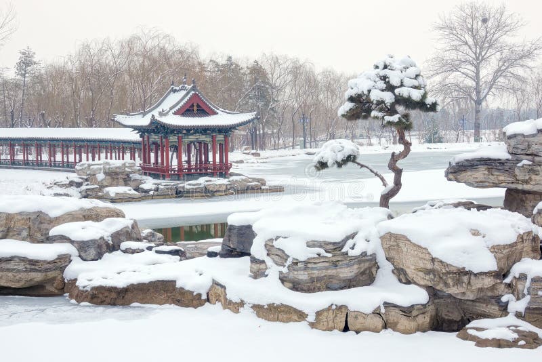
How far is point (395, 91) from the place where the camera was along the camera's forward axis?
11680mm

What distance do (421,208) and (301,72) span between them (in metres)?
45.4

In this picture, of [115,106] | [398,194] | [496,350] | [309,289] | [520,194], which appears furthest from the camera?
[115,106]

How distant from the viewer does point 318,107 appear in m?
60.2

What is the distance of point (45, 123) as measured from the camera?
139 ft

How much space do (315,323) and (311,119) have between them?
2109 inches

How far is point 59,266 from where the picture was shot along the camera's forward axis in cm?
1077

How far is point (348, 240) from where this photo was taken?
29.0ft

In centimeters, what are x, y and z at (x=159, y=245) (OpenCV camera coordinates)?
(-265, 152, 1291)

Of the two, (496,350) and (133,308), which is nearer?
(496,350)

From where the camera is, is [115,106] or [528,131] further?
[115,106]

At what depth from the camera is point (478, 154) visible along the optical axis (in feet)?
34.7

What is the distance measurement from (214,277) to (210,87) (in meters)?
40.3

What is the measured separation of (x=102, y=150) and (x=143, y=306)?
1317 inches

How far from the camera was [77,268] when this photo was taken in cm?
1067

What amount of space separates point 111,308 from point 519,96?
55370 millimetres

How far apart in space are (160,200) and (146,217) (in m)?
3.92

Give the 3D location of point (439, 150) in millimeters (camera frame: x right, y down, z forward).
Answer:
(15197, -2721, 48938)

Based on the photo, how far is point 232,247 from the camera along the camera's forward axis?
1080 cm

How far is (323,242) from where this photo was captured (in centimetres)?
866

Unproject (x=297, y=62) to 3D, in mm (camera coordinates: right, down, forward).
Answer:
(2694, -12212, 56000)

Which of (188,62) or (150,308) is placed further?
(188,62)

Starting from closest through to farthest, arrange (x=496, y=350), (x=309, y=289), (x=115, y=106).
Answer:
(x=496, y=350) → (x=309, y=289) → (x=115, y=106)
